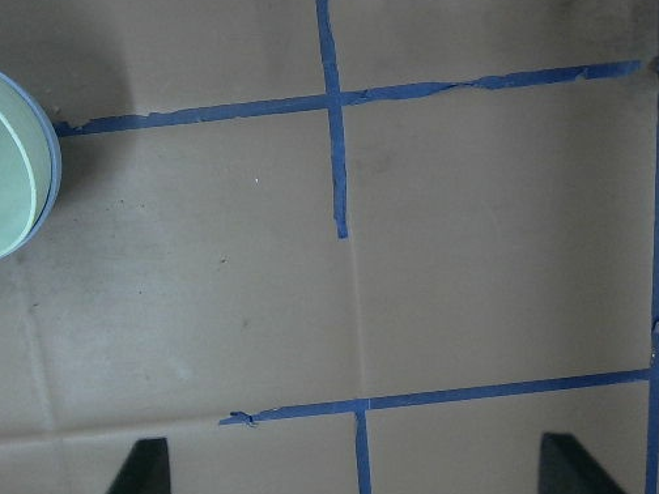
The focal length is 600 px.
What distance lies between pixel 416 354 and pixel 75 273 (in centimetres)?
27.0

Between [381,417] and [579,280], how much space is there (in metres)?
0.189

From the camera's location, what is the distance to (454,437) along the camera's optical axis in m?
0.500

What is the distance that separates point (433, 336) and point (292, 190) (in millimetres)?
159

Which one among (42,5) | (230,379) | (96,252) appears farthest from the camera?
(230,379)

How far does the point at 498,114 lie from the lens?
1.434 feet

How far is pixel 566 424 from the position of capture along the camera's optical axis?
50.3cm

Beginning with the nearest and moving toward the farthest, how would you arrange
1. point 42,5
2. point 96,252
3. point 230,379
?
point 42,5, point 96,252, point 230,379

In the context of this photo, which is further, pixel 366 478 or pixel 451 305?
pixel 366 478

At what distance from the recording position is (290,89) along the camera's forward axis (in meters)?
0.426

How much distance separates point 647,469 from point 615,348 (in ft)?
0.385

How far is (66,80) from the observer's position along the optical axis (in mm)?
417

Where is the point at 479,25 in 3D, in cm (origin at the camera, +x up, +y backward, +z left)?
(15.5, -42.2, -10.5)

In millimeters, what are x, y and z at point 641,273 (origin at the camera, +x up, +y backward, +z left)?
(-20, -473, -240)

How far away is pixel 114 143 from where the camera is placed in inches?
16.90

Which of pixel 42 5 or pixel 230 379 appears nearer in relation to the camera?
pixel 42 5

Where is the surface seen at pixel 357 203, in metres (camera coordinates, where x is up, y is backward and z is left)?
(0.033, -0.448, -0.021)

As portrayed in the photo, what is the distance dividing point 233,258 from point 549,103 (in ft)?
0.844

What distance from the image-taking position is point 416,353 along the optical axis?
480 mm

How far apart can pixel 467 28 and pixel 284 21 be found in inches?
5.05

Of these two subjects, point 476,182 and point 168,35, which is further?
point 476,182

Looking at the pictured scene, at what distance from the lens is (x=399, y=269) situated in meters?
0.462

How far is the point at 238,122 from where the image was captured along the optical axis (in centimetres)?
43.0
